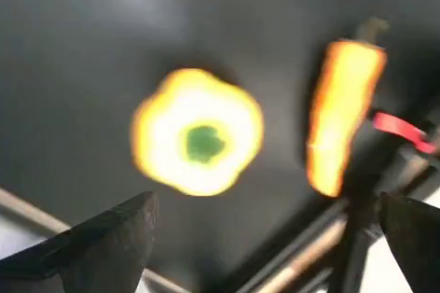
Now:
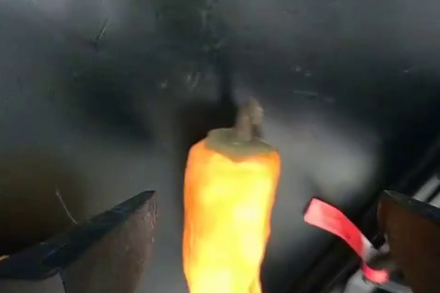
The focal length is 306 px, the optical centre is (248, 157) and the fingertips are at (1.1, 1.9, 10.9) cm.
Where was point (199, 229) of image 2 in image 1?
[334, 85]
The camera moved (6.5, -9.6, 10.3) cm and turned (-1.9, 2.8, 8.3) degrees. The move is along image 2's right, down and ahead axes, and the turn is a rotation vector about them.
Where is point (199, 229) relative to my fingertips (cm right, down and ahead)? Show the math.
In image 1: (334, 85)
Lens distortion: small
Without the rotation = (334, 85) rotated by (1.9, -2.8, -8.3) degrees = (307, 65)
Shift in y = 65 - 229 = -164 px
Pixels from centre = 65 - 157 = -92 px
Depth = (focal length × move down - pixels from centre × move ahead) / shift = (306 × (-9.6) - (-92) × 10.3) / (-164) = (-2937.6 - (-947.6)) / (-164) = -1990 / (-164) = 12.1 cm
Right of the camera = (x - centre x) × depth / focal length = (199 - 248) × 12.1 / 306 = -1.9 cm
Down from the camera = (y - centre y) × depth / focal length = (229 - 157) × 12.1 / 306 = 2.8 cm
From the fingertips = (right, down, depth) - fingertips = (-1.9, 2.8, 12.1) - (1.1, 1.9, 10.9) = (-3.0, 0.9, 1.2) cm
Between the fingers? maybe
